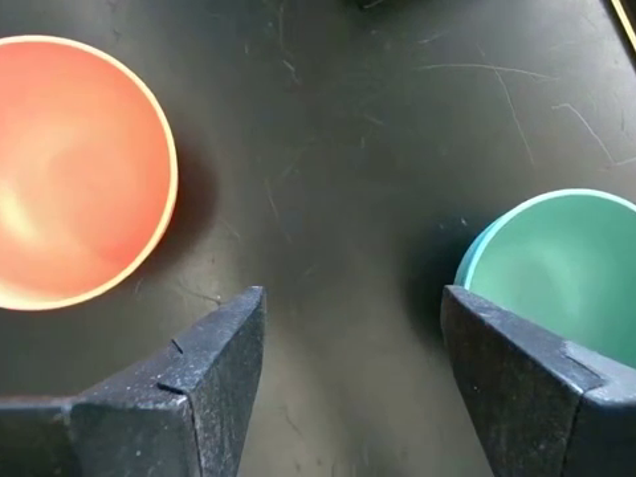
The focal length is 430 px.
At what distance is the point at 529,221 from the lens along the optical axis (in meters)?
0.284

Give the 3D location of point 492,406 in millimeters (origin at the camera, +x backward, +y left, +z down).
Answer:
(-84, -34, 33)

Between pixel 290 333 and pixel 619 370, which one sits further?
pixel 290 333

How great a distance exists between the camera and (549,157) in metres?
0.334

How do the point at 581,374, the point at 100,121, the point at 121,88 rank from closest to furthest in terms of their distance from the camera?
1. the point at 581,374
2. the point at 121,88
3. the point at 100,121

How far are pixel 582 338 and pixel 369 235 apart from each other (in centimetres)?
17.7

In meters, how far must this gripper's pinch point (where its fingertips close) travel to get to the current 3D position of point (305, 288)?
0.209

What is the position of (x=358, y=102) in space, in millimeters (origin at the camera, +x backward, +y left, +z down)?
(-325, -31, -102)

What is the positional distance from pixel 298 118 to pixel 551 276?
223 millimetres

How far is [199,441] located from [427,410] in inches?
11.51

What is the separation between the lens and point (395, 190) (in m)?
0.324

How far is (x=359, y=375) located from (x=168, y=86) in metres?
0.253

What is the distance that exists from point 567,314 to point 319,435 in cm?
20.5

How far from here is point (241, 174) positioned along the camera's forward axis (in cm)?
31.6

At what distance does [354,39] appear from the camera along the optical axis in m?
0.327

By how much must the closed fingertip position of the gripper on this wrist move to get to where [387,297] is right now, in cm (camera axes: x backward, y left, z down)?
(-21.1, -3.9, 2.5)

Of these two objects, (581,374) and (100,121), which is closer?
(581,374)

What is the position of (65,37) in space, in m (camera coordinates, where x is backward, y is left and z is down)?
(-0.312, 0.182, -0.145)

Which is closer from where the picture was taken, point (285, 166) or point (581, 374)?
point (581, 374)

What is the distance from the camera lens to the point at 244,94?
31.9 centimetres

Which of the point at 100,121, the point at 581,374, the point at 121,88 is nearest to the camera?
the point at 581,374

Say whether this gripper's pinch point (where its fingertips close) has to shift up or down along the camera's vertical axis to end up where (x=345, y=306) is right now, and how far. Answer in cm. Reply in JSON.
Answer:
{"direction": "down", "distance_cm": 3.2}

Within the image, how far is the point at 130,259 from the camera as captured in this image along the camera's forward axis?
0.861ft

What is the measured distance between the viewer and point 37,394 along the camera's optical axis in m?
0.301

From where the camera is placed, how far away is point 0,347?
300 millimetres

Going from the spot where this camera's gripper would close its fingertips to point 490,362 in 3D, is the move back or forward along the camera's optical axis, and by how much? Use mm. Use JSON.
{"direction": "back", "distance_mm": 26}

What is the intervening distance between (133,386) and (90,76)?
0.257m
